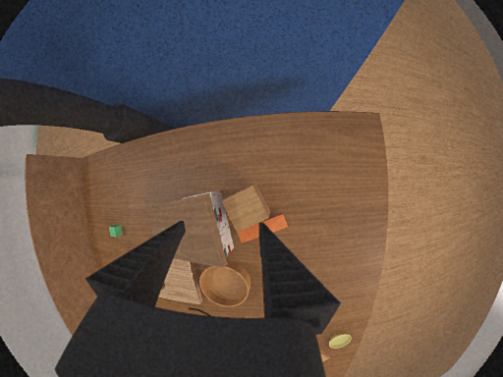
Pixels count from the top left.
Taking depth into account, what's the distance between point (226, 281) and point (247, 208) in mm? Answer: roughly 155 mm
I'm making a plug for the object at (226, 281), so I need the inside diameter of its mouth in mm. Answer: roughly 83 mm
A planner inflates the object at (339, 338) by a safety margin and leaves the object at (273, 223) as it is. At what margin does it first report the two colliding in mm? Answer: roughly 284 mm
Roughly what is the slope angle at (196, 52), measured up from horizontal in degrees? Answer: roughly 90°
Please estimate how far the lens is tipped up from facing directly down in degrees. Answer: roughly 9°
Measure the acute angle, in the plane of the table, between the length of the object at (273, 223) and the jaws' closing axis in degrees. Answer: roughly 22°
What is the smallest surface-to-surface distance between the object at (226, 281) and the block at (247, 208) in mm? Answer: roughly 71 mm
